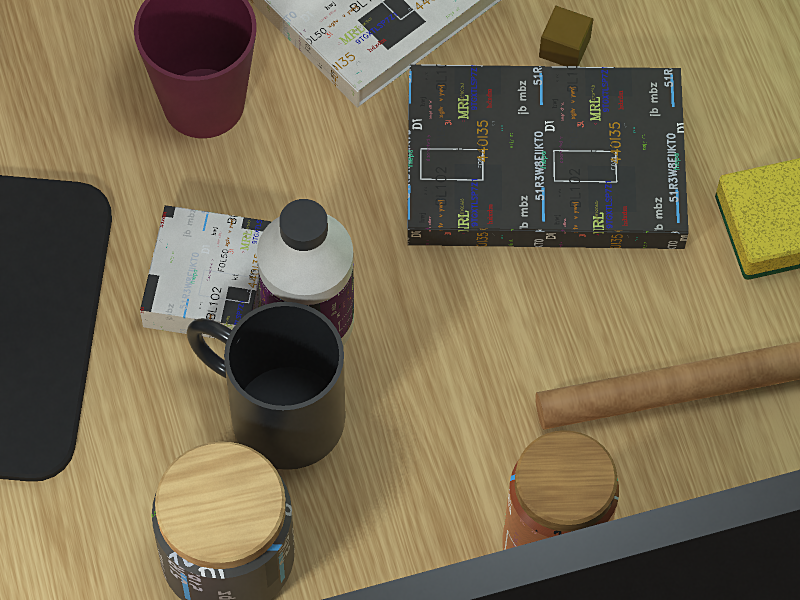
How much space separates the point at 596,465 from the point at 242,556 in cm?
22.0

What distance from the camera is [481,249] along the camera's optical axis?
5.604 feet

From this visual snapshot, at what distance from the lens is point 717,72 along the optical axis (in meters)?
1.773

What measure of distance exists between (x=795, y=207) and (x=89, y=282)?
0.478 metres

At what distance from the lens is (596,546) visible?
1.229 metres

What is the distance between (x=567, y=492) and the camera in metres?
1.501

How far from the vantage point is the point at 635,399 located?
5.366 ft

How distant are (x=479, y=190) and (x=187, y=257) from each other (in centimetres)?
20.3

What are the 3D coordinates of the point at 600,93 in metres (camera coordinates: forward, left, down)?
(1.736, -0.139, -0.143)

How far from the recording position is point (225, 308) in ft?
5.432

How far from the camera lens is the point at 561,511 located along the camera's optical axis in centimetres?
149.6

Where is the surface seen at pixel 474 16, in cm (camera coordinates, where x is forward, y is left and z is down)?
(179.0, -5.3, -20.2)

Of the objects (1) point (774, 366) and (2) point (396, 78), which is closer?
(1) point (774, 366)

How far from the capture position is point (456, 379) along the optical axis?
1665 millimetres

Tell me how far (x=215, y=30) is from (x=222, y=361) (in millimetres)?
243

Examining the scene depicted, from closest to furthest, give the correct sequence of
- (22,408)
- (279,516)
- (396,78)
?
(279,516), (22,408), (396,78)

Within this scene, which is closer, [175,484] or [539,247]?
[175,484]

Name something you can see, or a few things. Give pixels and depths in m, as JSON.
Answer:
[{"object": "jar", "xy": [559, 488], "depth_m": 1.502}, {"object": "bottle", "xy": [308, 263], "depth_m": 1.570}]
